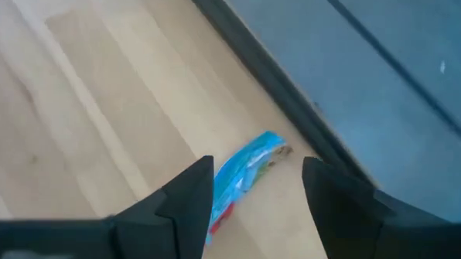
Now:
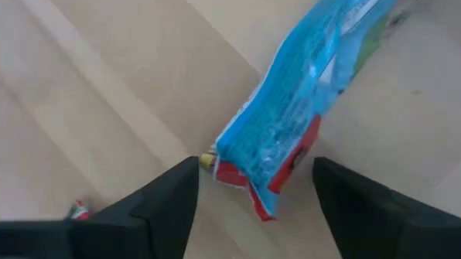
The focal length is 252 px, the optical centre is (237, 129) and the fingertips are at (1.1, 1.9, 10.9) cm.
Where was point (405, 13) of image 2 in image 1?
[274, 162]
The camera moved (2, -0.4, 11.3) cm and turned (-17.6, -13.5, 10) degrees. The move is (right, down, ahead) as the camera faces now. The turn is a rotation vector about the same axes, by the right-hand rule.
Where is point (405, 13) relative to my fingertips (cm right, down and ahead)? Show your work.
Same point in image 1: (274, 162)
Lens distortion: small
Without the rotation = (274, 162) rotated by (17.6, 13.5, -10) degrees = (338, 70)
Shift in x = 338 - 405 = -67 px
Pixels from centre = 338 - 237 = 101 px
Depth = (focal length * move right - pixels from centre * move ahead) / shift = (252 * 2 - 101 * 11.3) / (-67) = (504 - 1141.3) / (-67) = -637.3 / (-67) = 9.5 cm
Right of the camera = (x - centre x) * depth / focal length = (405 - 237) * 9.5 / 252 = 6.3 cm
Down from the camera = (y - centre y) * depth / focal length = (13 - 129) * 9.5 / 252 = -4.4 cm
Offset = (right, down, depth) - fingertips = (6.3, -4.4, 9.5) - (1.1, 1.9, 10.9) = (5.2, -6.3, -1.4) cm
Would closing now pinch that exact spot? no
